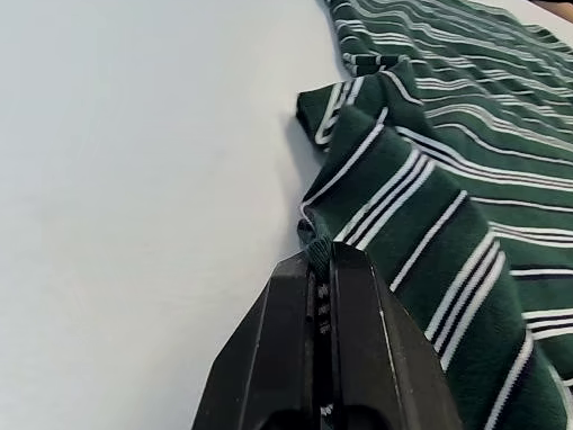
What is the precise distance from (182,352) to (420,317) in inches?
3.03

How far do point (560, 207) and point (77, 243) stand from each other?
25.0 centimetres

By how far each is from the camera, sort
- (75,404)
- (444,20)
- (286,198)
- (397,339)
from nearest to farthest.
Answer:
(397,339), (75,404), (286,198), (444,20)

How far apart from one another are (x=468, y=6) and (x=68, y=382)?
0.540 metres

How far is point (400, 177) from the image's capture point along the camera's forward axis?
141 mm

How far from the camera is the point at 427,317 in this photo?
0.108 m

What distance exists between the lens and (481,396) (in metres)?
0.091

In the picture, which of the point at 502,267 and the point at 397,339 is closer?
the point at 397,339

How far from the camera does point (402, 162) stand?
0.145 m

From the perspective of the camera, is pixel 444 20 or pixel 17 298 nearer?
pixel 17 298

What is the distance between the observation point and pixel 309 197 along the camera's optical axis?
13.9 cm

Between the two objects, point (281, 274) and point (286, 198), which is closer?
point (281, 274)

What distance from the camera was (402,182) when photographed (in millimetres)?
140

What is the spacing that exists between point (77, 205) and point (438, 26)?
34.5 cm

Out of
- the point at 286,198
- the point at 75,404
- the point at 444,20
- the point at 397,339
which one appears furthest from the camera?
the point at 444,20

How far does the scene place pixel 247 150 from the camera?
168 millimetres

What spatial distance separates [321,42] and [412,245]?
0.622 ft

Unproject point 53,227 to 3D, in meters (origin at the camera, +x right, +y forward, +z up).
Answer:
(-0.078, 0.117, -0.005)

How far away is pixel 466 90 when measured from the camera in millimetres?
264

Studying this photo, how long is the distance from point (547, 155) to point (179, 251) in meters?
0.266

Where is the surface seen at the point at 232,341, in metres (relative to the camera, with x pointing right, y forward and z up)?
(-0.010, 0.062, -0.024)

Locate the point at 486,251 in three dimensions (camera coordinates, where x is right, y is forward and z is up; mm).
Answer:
(73, 121, -13)

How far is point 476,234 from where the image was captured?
126mm
